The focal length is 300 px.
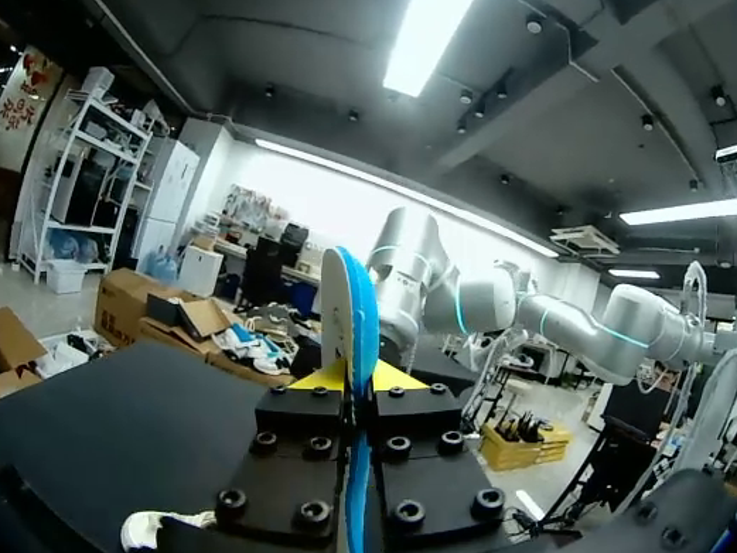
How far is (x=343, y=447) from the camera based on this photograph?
7.3cm

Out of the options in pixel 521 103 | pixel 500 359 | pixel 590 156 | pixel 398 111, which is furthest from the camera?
pixel 398 111

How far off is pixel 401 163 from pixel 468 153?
4.137 feet

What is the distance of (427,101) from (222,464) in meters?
4.061

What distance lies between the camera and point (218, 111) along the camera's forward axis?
4.099 meters

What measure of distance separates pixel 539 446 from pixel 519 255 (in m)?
4.544

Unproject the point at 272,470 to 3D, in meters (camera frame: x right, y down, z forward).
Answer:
(-0.023, 0.048, 0.059)

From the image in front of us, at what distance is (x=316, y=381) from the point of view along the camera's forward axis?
96mm

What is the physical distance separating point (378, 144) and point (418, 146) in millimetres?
671

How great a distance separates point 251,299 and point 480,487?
381.7 centimetres

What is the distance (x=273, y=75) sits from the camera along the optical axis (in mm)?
3570

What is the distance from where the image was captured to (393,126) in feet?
14.080

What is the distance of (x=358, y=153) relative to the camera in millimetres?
4501

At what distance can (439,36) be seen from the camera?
1302mm

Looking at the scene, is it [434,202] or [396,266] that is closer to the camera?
[396,266]

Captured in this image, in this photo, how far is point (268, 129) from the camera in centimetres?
427.5

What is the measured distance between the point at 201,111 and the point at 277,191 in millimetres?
2056

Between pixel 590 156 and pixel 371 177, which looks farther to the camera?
pixel 371 177

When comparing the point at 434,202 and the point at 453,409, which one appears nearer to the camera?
the point at 453,409

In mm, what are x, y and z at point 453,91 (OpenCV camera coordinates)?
(1032, -2177, 2955)

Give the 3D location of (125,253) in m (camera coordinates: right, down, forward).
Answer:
(-3.163, -0.217, 2.941)

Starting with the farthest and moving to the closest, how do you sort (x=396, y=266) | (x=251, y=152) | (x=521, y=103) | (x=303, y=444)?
(x=251, y=152) → (x=521, y=103) → (x=396, y=266) → (x=303, y=444)

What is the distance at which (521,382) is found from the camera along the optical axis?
3.032 m
